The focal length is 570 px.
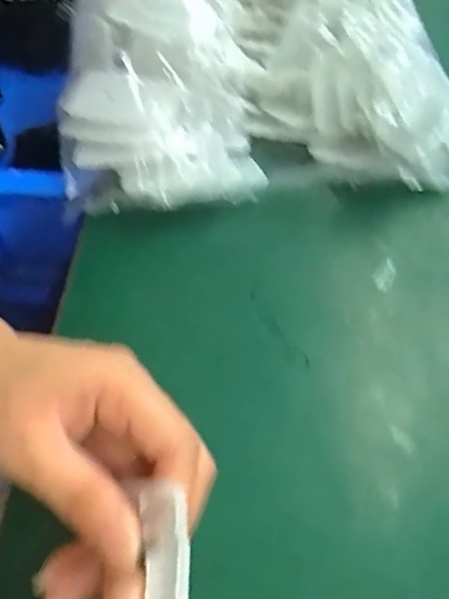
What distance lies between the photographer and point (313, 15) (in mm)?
354

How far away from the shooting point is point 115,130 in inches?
13.45

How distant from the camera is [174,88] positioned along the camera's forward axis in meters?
0.346

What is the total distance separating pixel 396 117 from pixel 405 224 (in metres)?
0.067

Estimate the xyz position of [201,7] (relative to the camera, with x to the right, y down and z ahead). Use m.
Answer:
(-0.014, -0.188, 0.350)

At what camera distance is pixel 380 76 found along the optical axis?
32.6 centimetres

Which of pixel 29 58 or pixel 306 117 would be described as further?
pixel 29 58

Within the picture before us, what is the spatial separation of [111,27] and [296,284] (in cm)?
20.3

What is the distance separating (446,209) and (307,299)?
0.116 m

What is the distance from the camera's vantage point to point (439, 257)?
0.351 meters

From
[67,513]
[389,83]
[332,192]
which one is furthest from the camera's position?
[332,192]

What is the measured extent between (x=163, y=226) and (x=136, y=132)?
60 mm

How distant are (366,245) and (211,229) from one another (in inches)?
3.79

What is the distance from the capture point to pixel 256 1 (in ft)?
1.316

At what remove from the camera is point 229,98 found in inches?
14.20

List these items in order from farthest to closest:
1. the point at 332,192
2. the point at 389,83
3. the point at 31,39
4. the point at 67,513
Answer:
the point at 31,39
the point at 332,192
the point at 389,83
the point at 67,513

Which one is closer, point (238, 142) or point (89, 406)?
point (89, 406)

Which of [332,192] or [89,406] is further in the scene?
[332,192]

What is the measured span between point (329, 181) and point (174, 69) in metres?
0.123

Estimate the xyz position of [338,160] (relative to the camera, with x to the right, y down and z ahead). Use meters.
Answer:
(0.075, -0.092, 0.371)

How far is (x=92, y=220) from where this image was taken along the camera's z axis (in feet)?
1.166

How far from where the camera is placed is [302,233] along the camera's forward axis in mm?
355

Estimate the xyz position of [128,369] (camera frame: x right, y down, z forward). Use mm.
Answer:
(-37, 27, 223)
